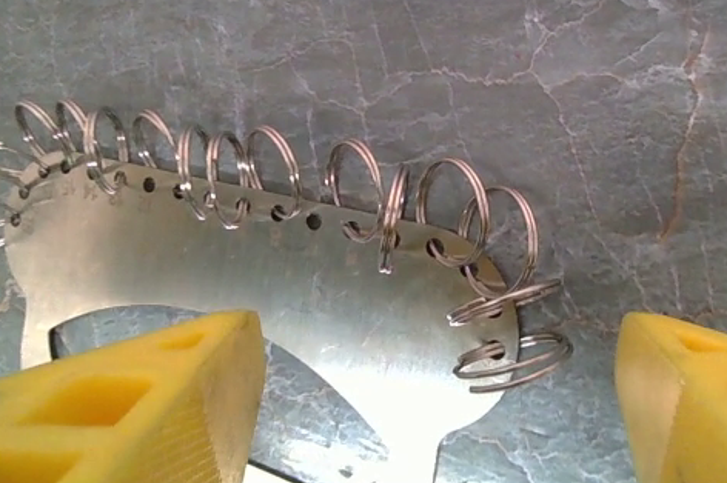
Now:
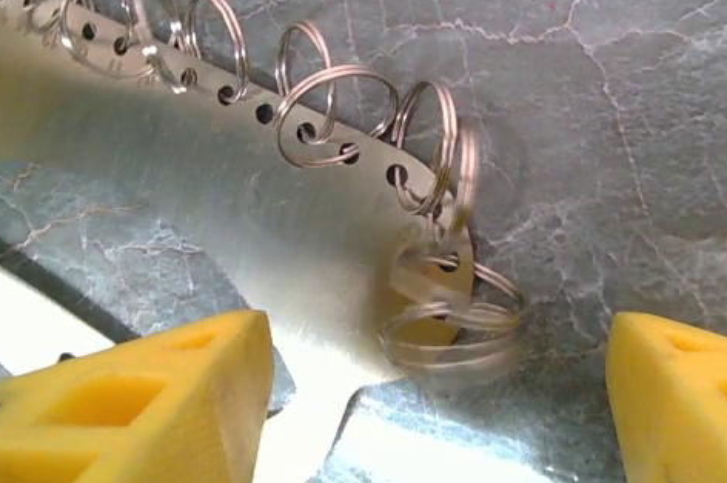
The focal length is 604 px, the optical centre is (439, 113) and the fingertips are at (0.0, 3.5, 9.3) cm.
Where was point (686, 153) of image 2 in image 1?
[623, 167]
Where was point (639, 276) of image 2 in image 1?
[591, 265]
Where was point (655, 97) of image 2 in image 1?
[598, 125]
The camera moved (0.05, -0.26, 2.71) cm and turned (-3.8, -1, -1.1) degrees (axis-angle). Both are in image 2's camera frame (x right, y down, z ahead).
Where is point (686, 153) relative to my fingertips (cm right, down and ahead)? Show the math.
Same point in image 1: (623, 167)
Lens distortion: small
With the camera's turn undone = (623, 167) rotated by (3.8, 1, 1.1) degrees = (633, 131)
Shift in x = 633 − 686 = -53 px
Pixels from centre = 633 − 439 = 194 px
Depth = (focal length × move right − pixels from centre × move ahead) / shift = (604 × 0.05 − 194 × 2.71) / (-53) = (30.2 − 525.74) / (-53) = -495.54 / (-53) = 9.3 cm
Right of the camera = (x − centre x) × depth / focal length = (686 − 439) × 9.3 / 604 = 3.8 cm
Down from the camera = (y − centre y) × depth / focal length = (153 − 113) × 9.3 / 604 = 0.6 cm
Offset = (right, down, depth) − fingertips = (3.8, 0.6, 9.3) − (0.0, 3.5, 9.3) = (3.8, -2.9, 0.0) cm
Would closing now pinch that exact spot? no
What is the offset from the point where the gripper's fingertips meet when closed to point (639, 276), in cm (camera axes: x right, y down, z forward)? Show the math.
Same point in image 1: (591, 265)
Lens distortion: small
With the camera's turn undone = (591, 265) rotated by (3.8, 1, 1.1) degrees = (597, 227)
Shift in y = 227 − 276 = -49 px
Pixels from centre = 227 − 113 = 114 px
Depth = (focal length × move down − pixels from centre × move ahead) / shift = (604 × (-0.26) − 114 × 2.71) / (-49) = (-157.04 − 308.94) / (-49) = -465.98 / (-49) = 9.5 cm
Right of the camera = (x − centre x) × depth / focal length = (639 − 439) × 9.5 / 604 = 3.1 cm
Down from the camera = (y − centre y) × depth / focal length = (276 − 113) × 9.5 / 604 = 2.6 cm
Offset = (right, down, depth) − fingertips = (3.1, 2.6, 9.5) − (0.0, 3.5, 9.3) = (3.1, -0.9, 0.2) cm
Would closing now pinch that exact spot? maybe
